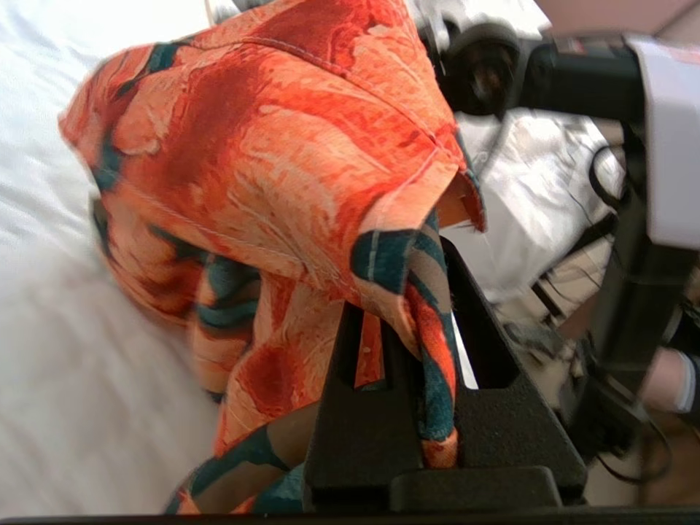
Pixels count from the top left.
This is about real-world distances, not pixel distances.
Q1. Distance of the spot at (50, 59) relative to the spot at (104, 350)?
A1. The distance is about 32.6 cm.

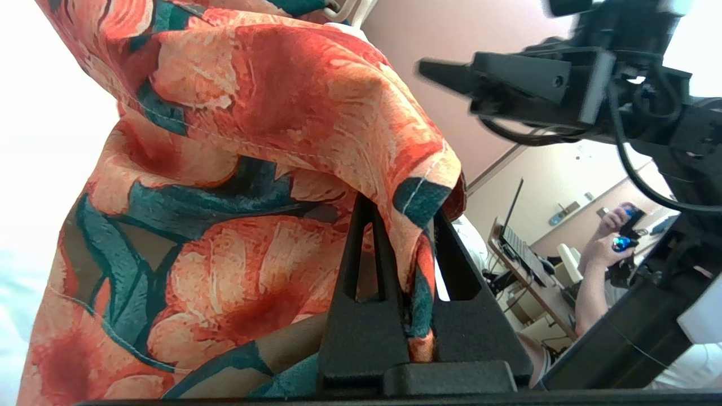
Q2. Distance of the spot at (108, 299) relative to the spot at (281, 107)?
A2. The distance is about 11.0 cm.

